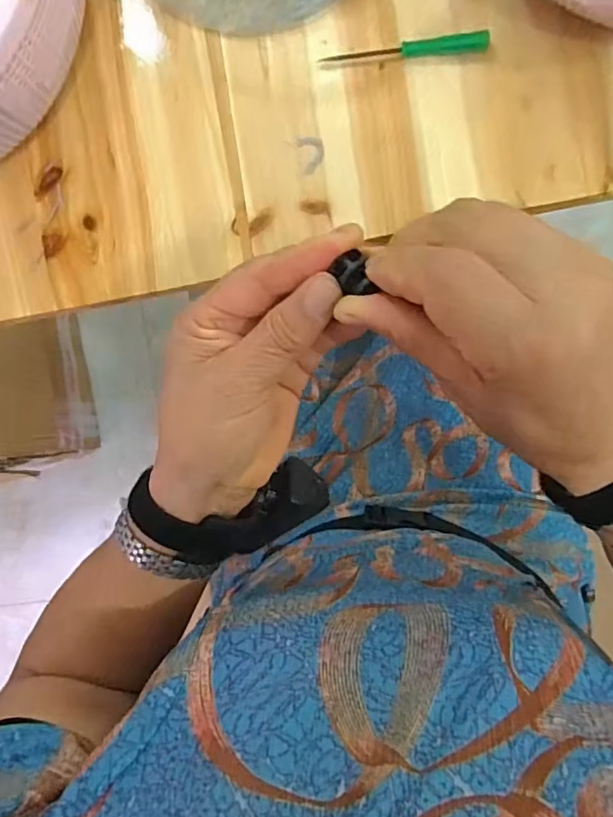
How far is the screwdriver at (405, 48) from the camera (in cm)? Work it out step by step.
Opposite edges: (319, 60), (490, 41)
Real span across the view ≈ 10.0 cm
Span in the image = sqrt((490 - 319)^2 + (60 - 41)^2) = 172 px
Focal length ≈ 560 px
Distance = focal length * real span / span in the image = 560 * 10.0 / 172 = 32.6 cm
